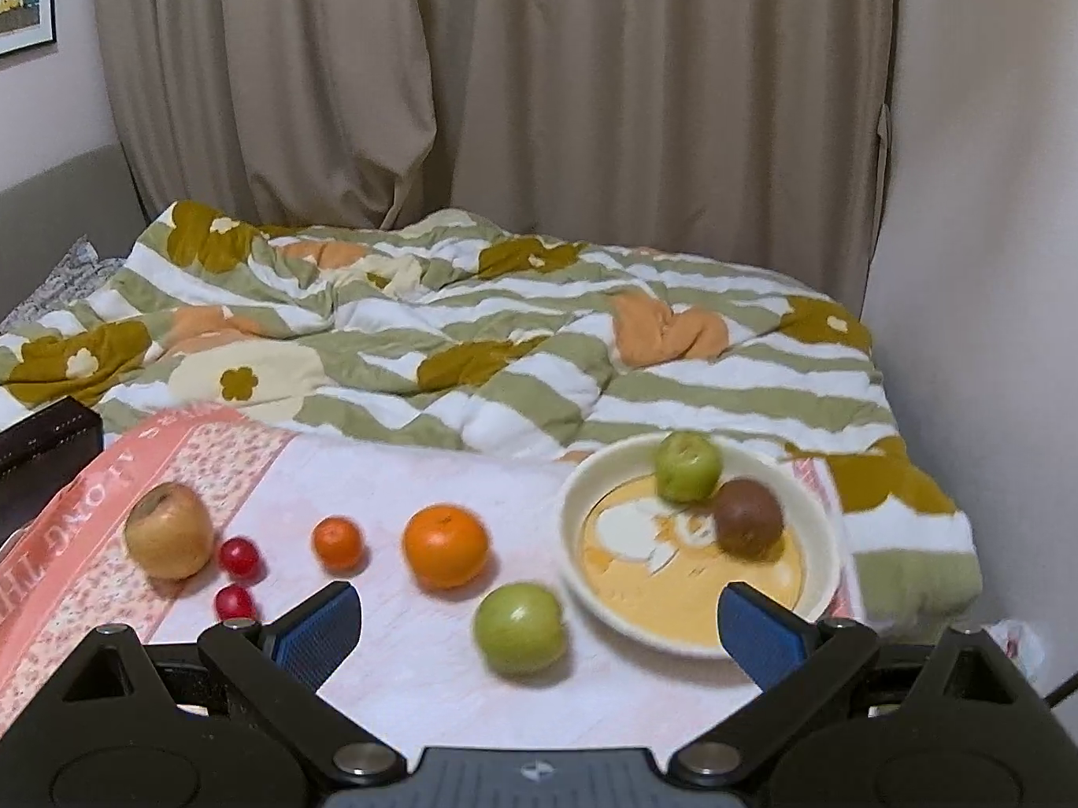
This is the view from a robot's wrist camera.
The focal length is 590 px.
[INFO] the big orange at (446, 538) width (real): 0.054 metres
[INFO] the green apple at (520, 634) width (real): 0.051 metres
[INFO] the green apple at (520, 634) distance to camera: 0.311 metres
